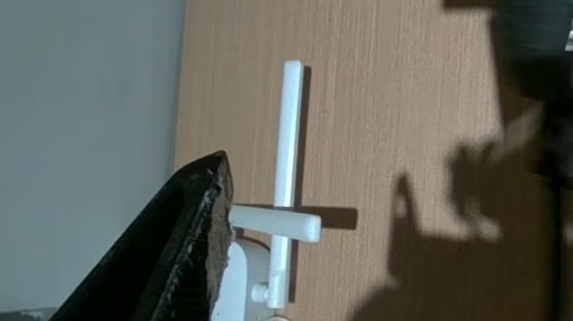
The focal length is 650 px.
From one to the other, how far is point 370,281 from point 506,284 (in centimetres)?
9.7

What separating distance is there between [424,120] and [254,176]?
0.149 m

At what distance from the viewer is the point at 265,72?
52.1 centimetres

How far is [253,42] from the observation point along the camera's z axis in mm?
533

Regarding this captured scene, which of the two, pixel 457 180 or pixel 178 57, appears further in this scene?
pixel 178 57

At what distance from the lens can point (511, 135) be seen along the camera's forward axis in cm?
38.5

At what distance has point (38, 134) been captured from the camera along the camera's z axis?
19.91 inches

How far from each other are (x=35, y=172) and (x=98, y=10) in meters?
0.135

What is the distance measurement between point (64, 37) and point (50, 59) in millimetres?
21

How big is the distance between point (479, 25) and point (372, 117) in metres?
0.096

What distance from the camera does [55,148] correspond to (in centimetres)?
51.4

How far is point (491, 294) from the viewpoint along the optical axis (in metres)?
0.382

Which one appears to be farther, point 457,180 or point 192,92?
point 192,92

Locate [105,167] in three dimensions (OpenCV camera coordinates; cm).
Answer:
(-13.9, 0.7, 54.3)

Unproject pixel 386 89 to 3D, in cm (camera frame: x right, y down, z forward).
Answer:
(6.9, -4.9, 44.8)

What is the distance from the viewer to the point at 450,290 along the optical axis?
40.0 centimetres

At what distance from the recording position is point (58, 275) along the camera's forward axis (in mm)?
512

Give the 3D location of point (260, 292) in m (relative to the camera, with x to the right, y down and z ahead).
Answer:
(-0.016, 0.089, 0.443)

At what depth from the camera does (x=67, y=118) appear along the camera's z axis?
521mm

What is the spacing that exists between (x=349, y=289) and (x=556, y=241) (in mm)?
149
